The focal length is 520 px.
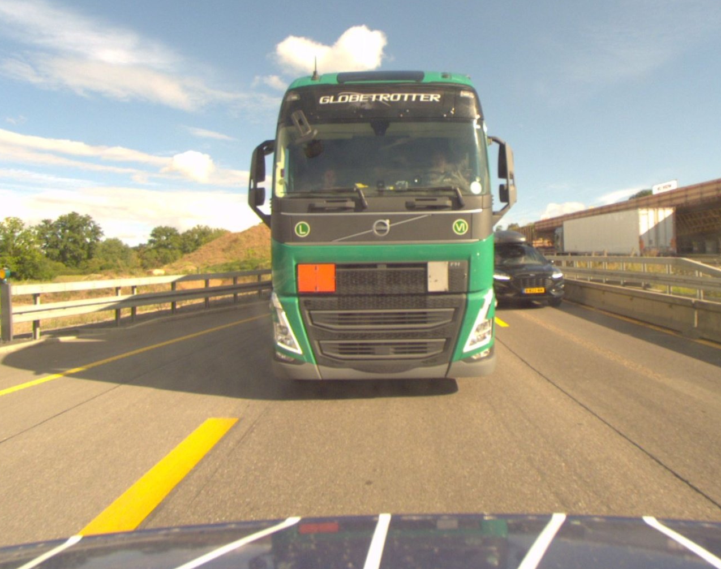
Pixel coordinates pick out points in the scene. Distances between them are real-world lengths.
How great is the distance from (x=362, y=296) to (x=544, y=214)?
70.2 metres

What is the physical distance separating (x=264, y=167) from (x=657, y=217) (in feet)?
112

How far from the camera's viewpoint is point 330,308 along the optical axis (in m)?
5.21

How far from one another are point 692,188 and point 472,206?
3966 cm

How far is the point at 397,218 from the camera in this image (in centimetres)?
548

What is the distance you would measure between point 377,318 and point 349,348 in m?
0.42

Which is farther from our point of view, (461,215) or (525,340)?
(525,340)

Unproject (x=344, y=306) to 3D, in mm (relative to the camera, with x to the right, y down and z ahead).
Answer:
(-141, 212, 5158)

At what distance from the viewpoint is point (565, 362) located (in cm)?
741

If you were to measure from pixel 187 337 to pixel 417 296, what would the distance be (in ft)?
25.1

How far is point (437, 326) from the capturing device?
5.54m

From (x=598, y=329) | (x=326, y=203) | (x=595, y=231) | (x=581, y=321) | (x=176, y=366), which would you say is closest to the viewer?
(x=326, y=203)

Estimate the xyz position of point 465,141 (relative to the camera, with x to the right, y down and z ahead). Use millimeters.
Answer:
(1156, -1564, 5466)

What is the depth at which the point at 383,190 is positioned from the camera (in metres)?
7.51

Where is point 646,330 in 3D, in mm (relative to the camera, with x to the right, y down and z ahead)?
(5498, 878, 9668)

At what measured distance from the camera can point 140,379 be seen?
7.56 meters

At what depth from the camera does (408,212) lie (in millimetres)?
5572

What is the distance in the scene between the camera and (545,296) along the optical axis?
1292 centimetres

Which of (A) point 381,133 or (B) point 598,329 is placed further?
(B) point 598,329

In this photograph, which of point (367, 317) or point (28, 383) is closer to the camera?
point (367, 317)

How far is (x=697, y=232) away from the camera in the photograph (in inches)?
1590

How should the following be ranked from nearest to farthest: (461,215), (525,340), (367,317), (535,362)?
(367,317), (461,215), (535,362), (525,340)

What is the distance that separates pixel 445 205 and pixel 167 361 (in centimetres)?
567
